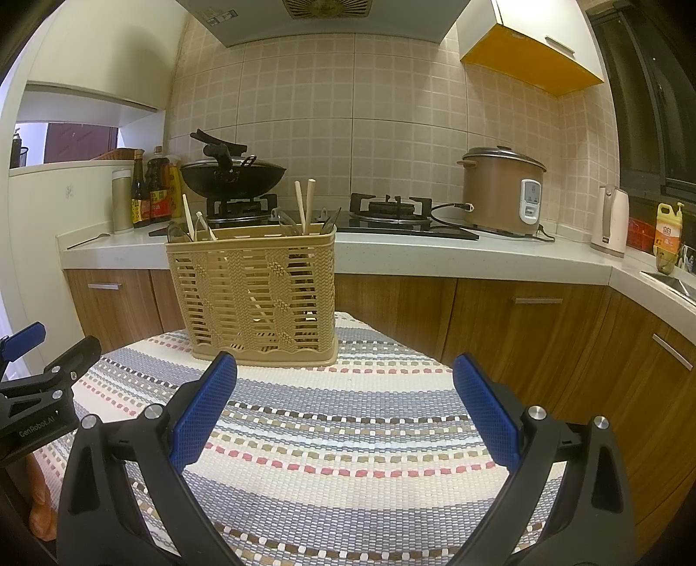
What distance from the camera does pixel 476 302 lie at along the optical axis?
1.495ft

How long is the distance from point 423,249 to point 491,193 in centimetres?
41.1

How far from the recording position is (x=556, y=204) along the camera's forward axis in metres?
0.918

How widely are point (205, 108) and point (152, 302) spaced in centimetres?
85.1

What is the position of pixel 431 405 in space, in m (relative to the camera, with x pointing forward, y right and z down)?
(0.227, 0.080, 0.116)

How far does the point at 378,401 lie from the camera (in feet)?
0.779

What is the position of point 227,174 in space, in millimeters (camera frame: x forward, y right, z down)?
(545, -277, -254)

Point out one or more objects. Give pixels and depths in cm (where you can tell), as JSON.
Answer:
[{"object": "basket", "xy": [257, 296], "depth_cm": 25.6}, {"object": "rice cooker", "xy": [503, 192], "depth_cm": 60.7}, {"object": "kettle", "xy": [611, 222]}]

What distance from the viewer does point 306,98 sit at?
32.33 inches

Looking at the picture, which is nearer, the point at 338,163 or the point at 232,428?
the point at 232,428

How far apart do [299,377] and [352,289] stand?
20.5 centimetres

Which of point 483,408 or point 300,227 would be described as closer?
point 483,408

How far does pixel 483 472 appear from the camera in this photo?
15.0cm

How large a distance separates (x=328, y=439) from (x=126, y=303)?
0.570 metres

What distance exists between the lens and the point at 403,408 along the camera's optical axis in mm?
227

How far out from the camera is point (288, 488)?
149 millimetres

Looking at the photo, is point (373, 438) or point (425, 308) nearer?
point (373, 438)

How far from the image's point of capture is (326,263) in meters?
0.250
